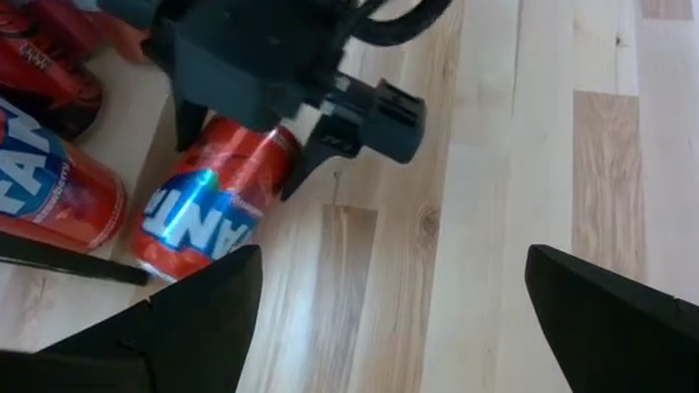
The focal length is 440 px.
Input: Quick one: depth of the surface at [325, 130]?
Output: 23 cm
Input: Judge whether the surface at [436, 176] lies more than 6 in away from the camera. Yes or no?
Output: yes
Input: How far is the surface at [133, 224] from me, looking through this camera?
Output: 28 cm
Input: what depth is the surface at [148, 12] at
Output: 20 cm
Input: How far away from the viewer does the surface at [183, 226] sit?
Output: 25 cm
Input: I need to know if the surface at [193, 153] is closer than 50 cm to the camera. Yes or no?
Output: yes
